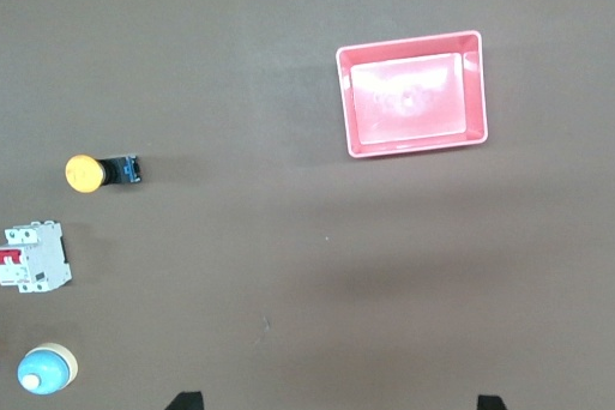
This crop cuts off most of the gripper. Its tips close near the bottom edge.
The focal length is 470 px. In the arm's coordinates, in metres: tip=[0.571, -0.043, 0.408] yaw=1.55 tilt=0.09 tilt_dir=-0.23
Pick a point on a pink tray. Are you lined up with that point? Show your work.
Pink tray: pixel (411, 91)
Spot straight below the gripper: (369, 218)
Error right in the image ≈ 0.050 m
Error up in the image ≈ 0.146 m
Image right, in the arm's axes = (cos(yaw), sin(yaw)) = (cos(1.55), sin(1.55)) = (0.021, 1.000)
Image up, in the arm's axes = (-sin(yaw), cos(yaw)) = (-1.000, 0.021)
Move = error right × image right + error up × image up = 0.050 × (0.021, 1.000) + 0.146 × (-1.000, 0.021) = (-0.145, 0.053) m
Goal = tip + move = (0.571, -0.043) + (-0.145, 0.053) = (0.426, 0.010) m
Distance to move = √((-0.145)² + 0.053²) = 0.154 m
Lined up (within 0.02 m)? 0.154 ≥ 0.02, so no
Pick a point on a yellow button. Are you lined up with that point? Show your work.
Yellow button: pixel (86, 175)
Spot straight below the gripper: (369, 218)
Error right in the image ≈ -0.292 m
Error up in the image ≈ 0.062 m
Image right, in the arm's axes = (cos(yaw), sin(yaw)) = (cos(1.55), sin(1.55)) = (0.021, 1.000)
Image up, in the arm's axes = (-sin(yaw), cos(yaw)) = (-1.000, 0.021)
Move = error right × image right + error up × image up = -0.292 × (0.021, 1.000) + 0.062 × (-1.000, 0.021) = (-0.068, -0.291) m
Goal = tip + move = (0.571, -0.043) + (-0.068, -0.291) = (0.503, -0.334) m
Distance to move = √((-0.068)² + (-0.291)²) = 0.299 m
Lined up (within 0.02 m)? 0.299 ≥ 0.02, so no
